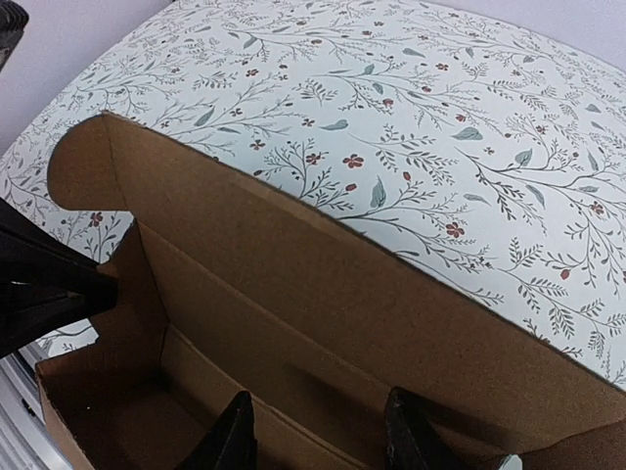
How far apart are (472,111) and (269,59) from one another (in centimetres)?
25.9

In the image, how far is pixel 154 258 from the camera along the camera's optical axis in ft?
0.455

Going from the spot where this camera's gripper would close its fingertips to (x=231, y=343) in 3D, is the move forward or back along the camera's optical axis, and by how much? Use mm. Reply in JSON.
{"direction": "forward", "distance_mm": 45}

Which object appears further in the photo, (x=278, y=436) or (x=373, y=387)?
(x=278, y=436)

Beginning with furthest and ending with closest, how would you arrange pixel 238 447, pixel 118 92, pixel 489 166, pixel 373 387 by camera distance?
1. pixel 118 92
2. pixel 489 166
3. pixel 373 387
4. pixel 238 447

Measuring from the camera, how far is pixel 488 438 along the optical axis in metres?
0.075

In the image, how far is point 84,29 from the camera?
0.475m

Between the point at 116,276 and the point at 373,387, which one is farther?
the point at 116,276

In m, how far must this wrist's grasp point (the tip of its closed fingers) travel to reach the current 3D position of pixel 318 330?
0.025

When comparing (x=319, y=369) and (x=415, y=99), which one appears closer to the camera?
(x=319, y=369)

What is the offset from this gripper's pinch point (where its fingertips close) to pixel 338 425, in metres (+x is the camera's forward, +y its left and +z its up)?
(0.031, -0.009, -0.028)

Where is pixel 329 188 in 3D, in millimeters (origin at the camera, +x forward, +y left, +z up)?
(273, -12, 36)

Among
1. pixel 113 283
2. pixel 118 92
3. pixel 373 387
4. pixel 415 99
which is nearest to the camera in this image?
pixel 373 387

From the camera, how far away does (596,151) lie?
27.4cm

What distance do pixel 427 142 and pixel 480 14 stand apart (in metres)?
0.385

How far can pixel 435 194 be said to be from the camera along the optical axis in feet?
0.857

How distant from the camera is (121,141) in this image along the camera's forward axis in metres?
0.103

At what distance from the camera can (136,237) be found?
0.134 metres

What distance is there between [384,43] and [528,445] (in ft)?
1.483

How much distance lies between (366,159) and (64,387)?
27.7 centimetres

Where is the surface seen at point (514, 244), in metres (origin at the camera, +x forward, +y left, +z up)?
(0.231, -0.158, -0.009)

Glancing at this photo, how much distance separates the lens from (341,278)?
0.076 metres

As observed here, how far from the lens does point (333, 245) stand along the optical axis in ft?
0.237

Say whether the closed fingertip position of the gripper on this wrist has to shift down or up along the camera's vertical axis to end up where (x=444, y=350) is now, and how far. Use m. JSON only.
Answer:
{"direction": "up", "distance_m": 0.026}

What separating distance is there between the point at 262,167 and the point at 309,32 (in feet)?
0.884

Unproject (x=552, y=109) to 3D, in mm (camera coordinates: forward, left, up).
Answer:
(310, -284, 148)

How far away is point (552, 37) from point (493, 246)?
0.480 metres
